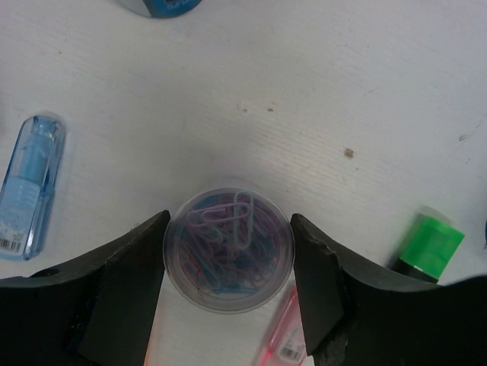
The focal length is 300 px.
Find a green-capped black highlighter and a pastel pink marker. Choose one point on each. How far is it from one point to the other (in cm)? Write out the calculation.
Green-capped black highlighter: at (430, 244), depth ≈ 17.9 cm
Pastel pink marker: at (281, 335), depth ≈ 18.4 cm
Difference in the image plane ≈ 10.6 cm
Depth difference = 18.4 − 17.9 = 0.5 cm
Total distance = √(difference in the image plane² + depth difference²) = √(10.6² + 0.5²) = 10.6 cm
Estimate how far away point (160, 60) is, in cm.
17.3
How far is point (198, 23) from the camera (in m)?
0.172
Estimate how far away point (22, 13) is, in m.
0.167
